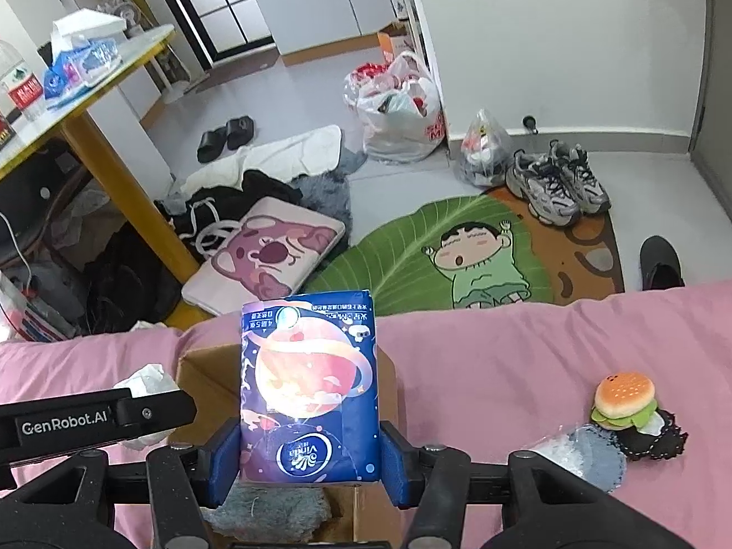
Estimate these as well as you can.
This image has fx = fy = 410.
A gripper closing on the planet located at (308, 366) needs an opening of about 0.04 meters.
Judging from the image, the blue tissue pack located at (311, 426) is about 0.06 meters long.
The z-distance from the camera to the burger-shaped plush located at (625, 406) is 0.23 meters.
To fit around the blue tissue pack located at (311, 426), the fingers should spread 0.04 meters.
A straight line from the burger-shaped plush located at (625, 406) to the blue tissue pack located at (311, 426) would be 0.26 meters long.
